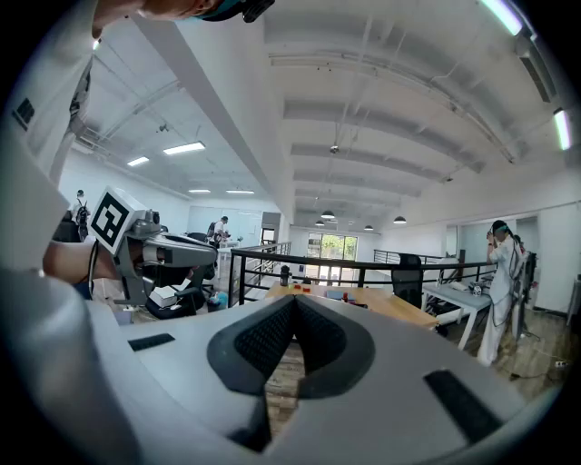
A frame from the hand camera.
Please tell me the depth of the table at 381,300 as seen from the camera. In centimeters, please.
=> 99.7 cm
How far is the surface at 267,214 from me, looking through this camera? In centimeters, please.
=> 600.3 cm
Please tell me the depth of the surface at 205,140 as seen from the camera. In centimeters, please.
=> 291.6 cm
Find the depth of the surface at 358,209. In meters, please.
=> 6.607 m
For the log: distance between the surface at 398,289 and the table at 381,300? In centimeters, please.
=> 39.7 cm
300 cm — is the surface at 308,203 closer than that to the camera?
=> no
